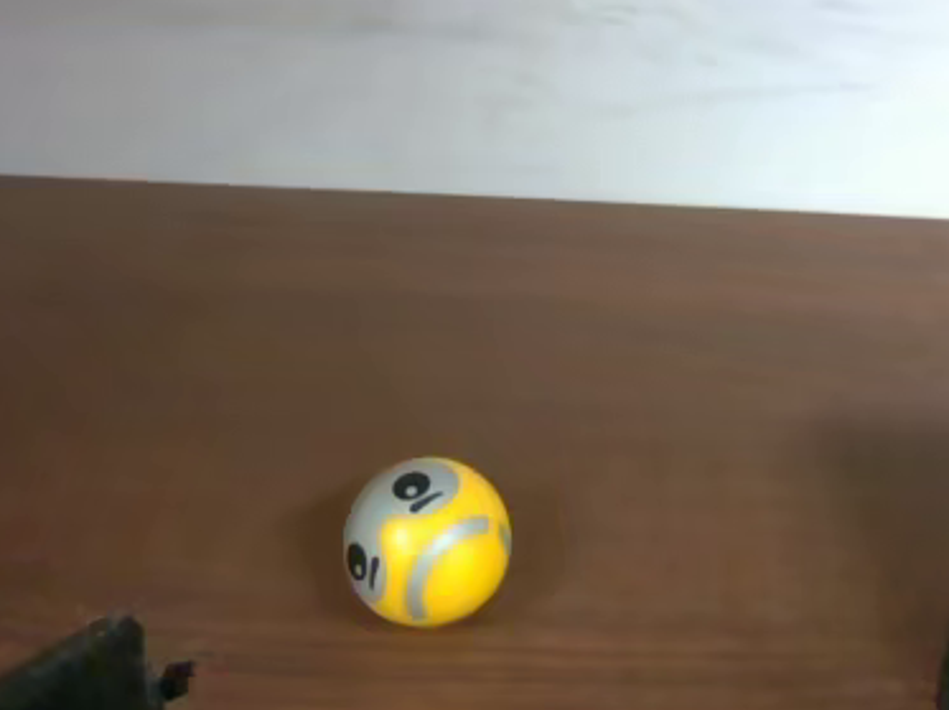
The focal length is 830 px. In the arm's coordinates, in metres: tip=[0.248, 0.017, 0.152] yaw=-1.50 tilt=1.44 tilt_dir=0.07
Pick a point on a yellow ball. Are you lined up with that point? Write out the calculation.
Yellow ball: pixel (428, 525)
Spot straight below the gripper: below the image
Gap right in the image ≈ -0.038 m
Gap up in the image ≈ 0.137 m
Image right, in the arm's axes = (cos(yaw), sin(yaw)) = (cos(-1.50), sin(-1.50)) = (0.071, -0.997)
Image up, in the arm's axes = (-sin(yaw), cos(yaw)) = (0.997, 0.071)
Move = gap right × image right + gap up × image up = -0.038 × (0.071, -0.997) + 0.137 × (0.997, 0.071) = (0.134, 0.048) m
Target = tip + move = (0.248, 0.017) + (0.134, 0.048) = (0.382, 0.065) m
Distance to move = √(0.134² + 0.048²) = 0.142 m
Lined up (within 0.02 m)? 0.142 ≥ 0.02, so no
